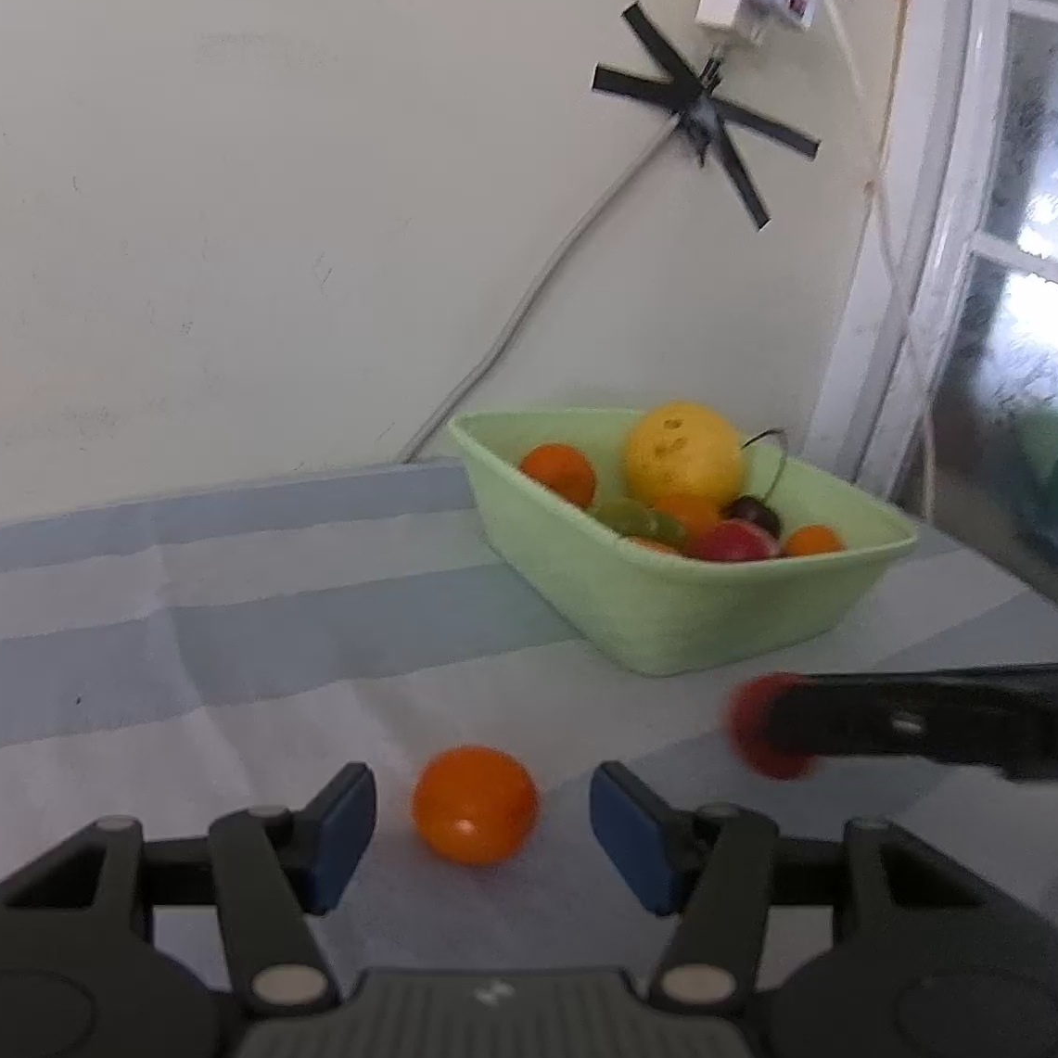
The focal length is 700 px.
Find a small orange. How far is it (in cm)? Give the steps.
Pixel: (473, 805)
Edge pixels: (411, 806), (539, 806)
Size in the image = 539 − 411 = 128 px
Physical size ≈ 3.0 cm
Distance from the camera = focal length × physical size / size in the image = 700 × 3.0 / 128 = 16.4 cm
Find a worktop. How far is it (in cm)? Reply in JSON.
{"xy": [14, 647], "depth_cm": 20.2}
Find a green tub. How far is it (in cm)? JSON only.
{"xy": [707, 620], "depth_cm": 22.3}
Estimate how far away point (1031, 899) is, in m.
0.165
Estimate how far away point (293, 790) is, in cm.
17.6
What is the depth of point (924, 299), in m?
0.498
